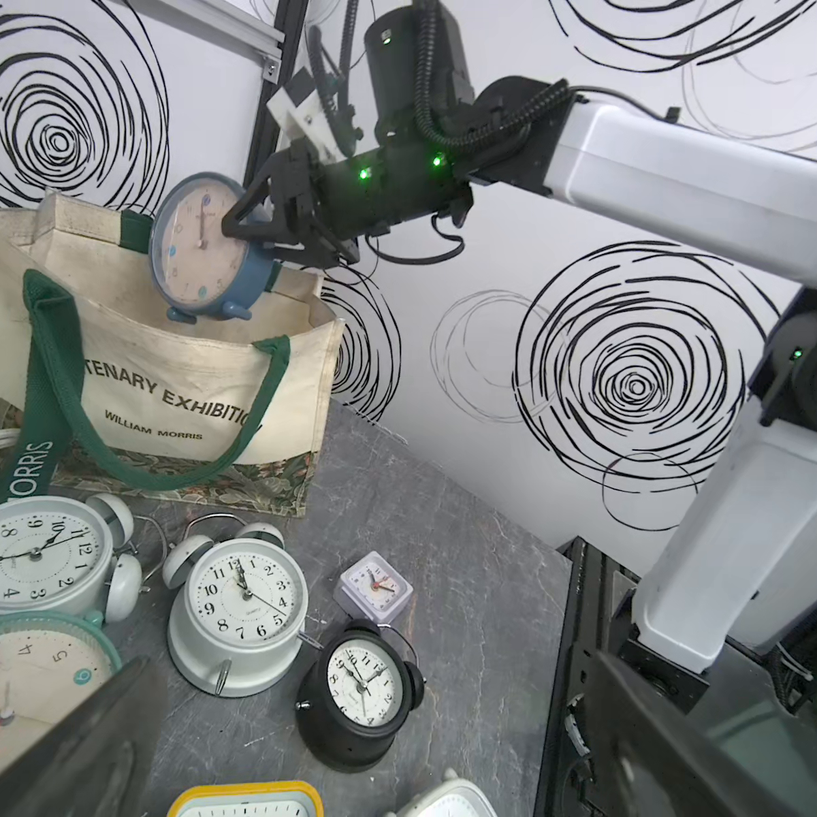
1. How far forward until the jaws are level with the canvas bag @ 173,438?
Approximately 289 millimetres.
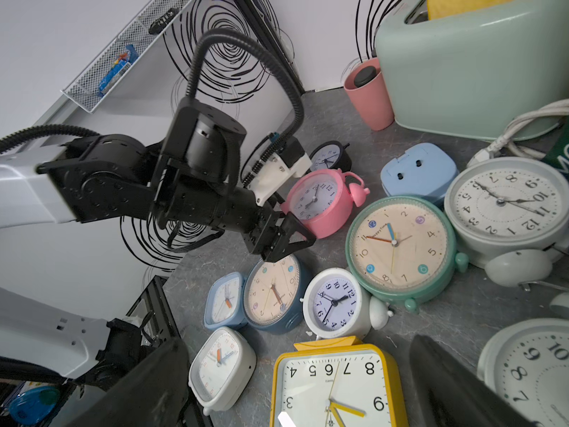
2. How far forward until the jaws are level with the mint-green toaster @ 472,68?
Approximately 255 millimetres.
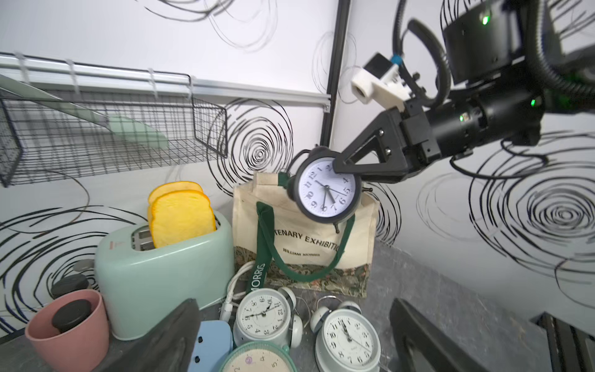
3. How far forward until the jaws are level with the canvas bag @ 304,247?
Approximately 267 millimetres.
